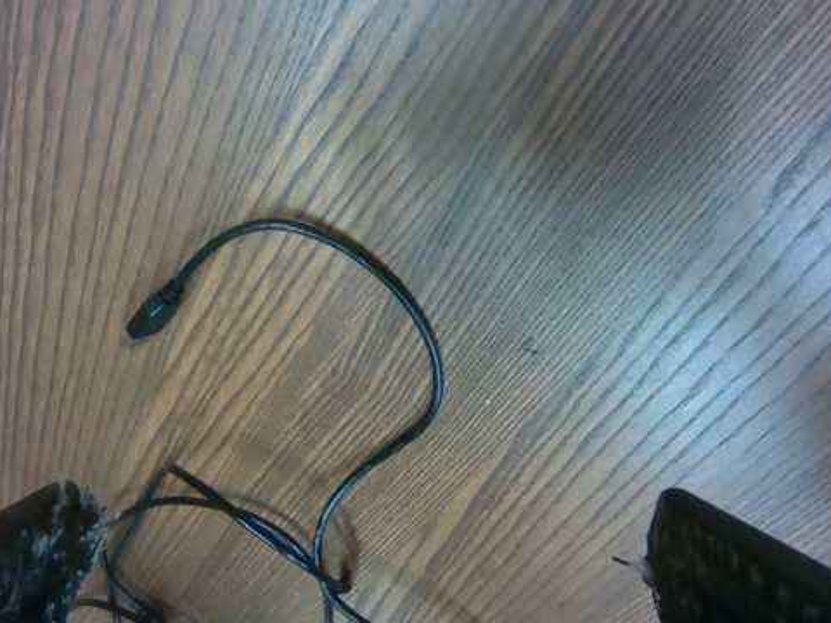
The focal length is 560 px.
How far must the arm move sideways so the gripper is aligned with the black plug?
A) 111 mm right
B) 111 mm left
B) 111 mm left

How far must the end effector move forward until its tips are level with the black plug?
A) 176 mm
B) 280 mm
A) 176 mm

